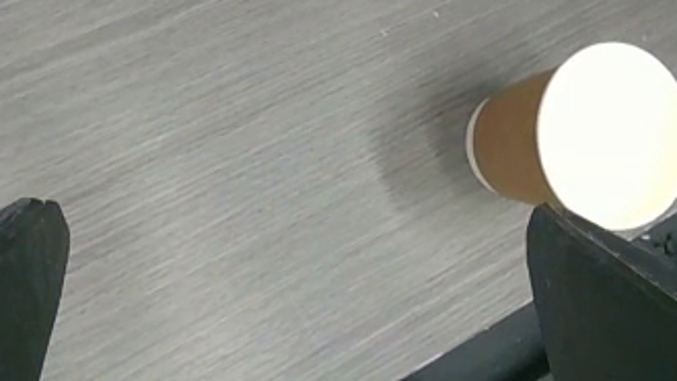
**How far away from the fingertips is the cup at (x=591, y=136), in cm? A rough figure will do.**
26

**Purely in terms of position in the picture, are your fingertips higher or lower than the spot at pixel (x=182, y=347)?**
higher

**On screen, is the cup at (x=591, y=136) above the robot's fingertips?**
yes

